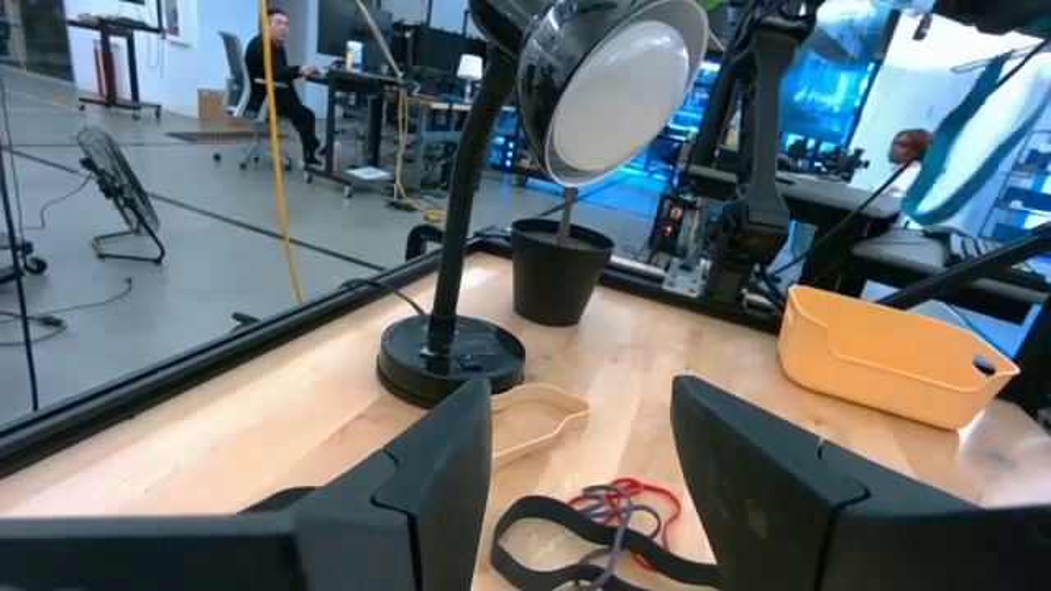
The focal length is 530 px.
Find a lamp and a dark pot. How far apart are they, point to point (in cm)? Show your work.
Lamp: pixel (600, 56), depth ≈ 28.2 cm
Dark pot: pixel (555, 270), depth ≈ 56.5 cm
Difference in the image plane ≈ 9.8 cm
Depth difference = 56.5 − 28.2 = 28.3 cm
Distance = √(difference in the image plane² + depth difference²) = √(9.8² + 28.3²) = 29.9 cm
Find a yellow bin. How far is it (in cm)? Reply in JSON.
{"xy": [859, 371], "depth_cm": 54.2}
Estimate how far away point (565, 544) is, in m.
0.31
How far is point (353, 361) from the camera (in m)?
0.46
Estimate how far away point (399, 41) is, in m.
4.28
